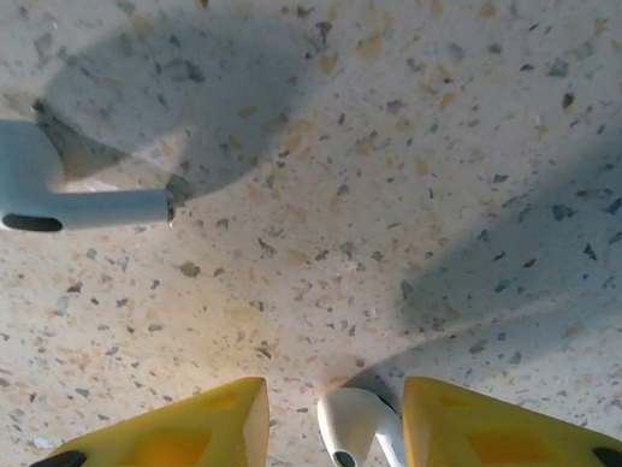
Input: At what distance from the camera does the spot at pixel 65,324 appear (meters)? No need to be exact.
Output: Maybe 0.10 meters.
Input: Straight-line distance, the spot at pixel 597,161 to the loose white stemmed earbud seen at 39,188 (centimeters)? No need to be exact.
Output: Estimated: 9 centimeters.
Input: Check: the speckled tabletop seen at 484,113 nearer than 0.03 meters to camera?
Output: no
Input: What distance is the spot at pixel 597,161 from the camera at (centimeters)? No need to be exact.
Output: That's 8 centimeters.
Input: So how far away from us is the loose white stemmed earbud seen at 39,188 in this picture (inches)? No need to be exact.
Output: Maybe 3 inches.
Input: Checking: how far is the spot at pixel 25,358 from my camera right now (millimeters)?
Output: Around 101 millimeters.
